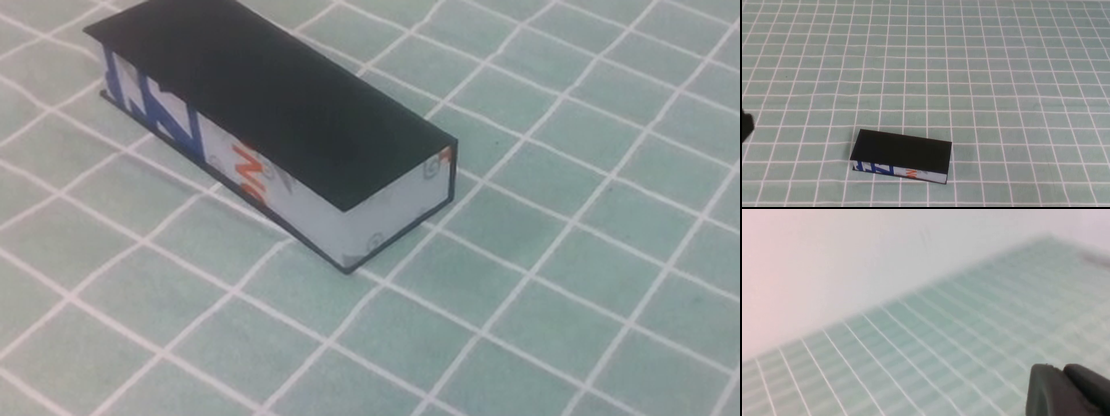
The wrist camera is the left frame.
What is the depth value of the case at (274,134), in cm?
41.8 cm
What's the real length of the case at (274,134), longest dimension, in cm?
17.3 cm
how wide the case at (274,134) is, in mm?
75 mm
